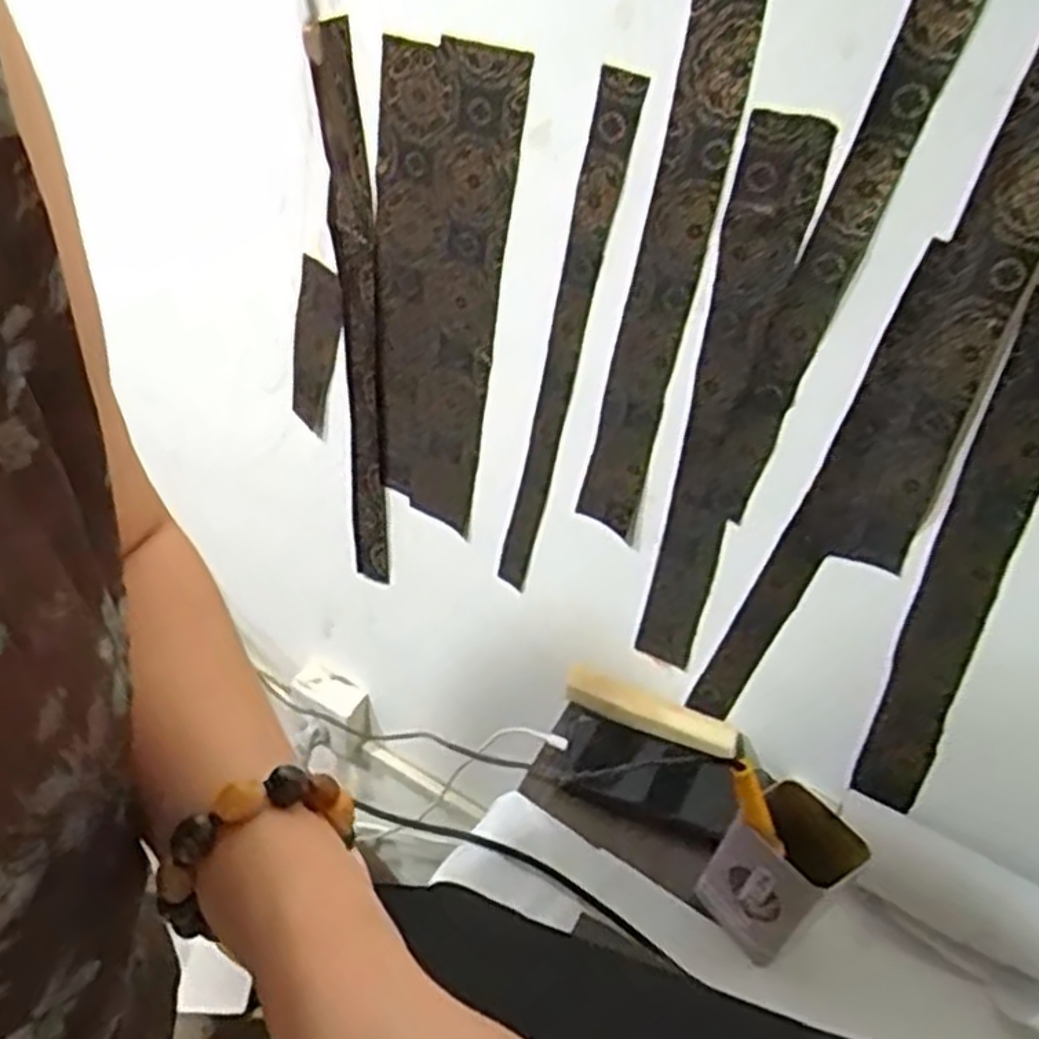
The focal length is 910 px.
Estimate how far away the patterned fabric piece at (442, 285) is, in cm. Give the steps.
Endpoints: (471, 40), (411, 504)
Actual span ≈ 37.5 cm
Apparent span = √((471 - 411)² + (504 - 40)²) = 468 px
Distance from the camera = focal length × actual span / apparent span = 910 × 37.5 / 468 = 72.9 cm
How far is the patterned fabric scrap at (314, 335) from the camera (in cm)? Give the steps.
Endpoints: (324, 265), (308, 428)
Actual span ≈ 14.8 cm
Apparent span = √((324 - 308)² + (428 - 265)²) = 164 px
Distance from the camera = focal length × actual span / apparent span = 910 × 14.8 / 164 = 82.1 cm
